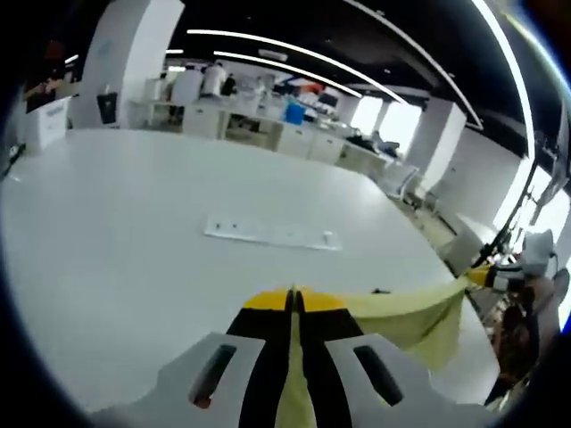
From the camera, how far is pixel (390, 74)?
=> Roughly 355.2 cm.
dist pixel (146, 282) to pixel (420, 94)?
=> Roughly 588.4 cm.
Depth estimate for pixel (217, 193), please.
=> Roughly 42.3 cm.
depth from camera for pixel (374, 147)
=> Roughly 244.9 cm.
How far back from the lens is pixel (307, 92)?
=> Roughly 553.1 cm.
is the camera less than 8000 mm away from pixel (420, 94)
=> Yes.
